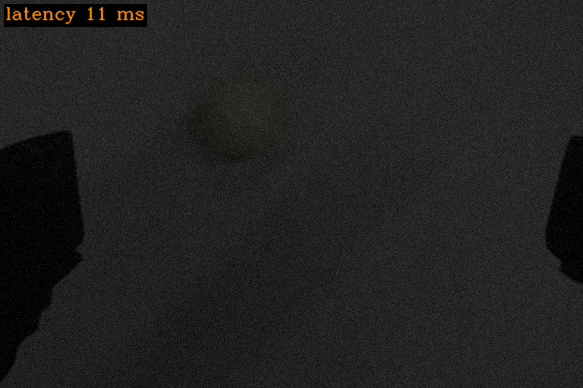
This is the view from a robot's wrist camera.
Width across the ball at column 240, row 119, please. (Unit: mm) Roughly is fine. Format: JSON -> {"result_mm": 42}
